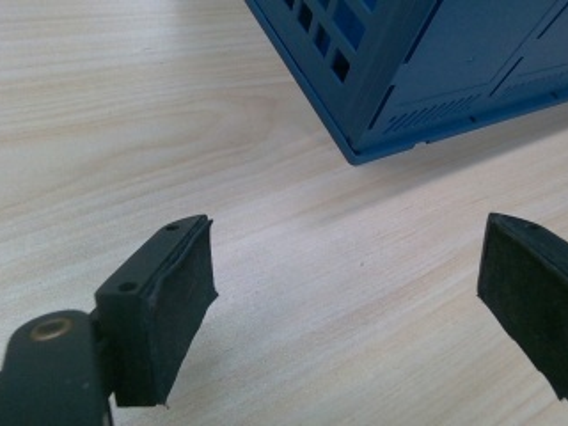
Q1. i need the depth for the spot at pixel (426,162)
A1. 7.7 inches

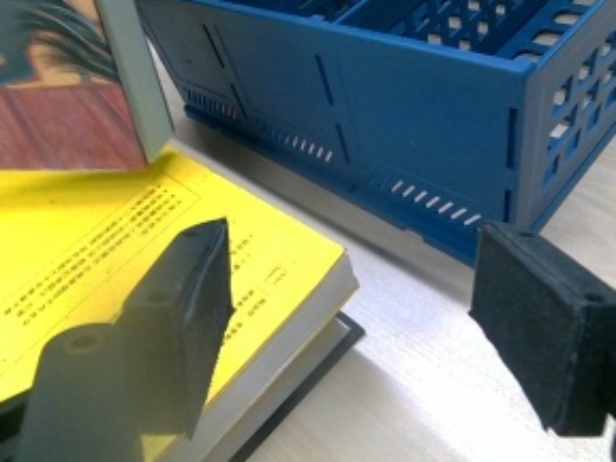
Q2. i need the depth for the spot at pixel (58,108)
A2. 7.6 inches

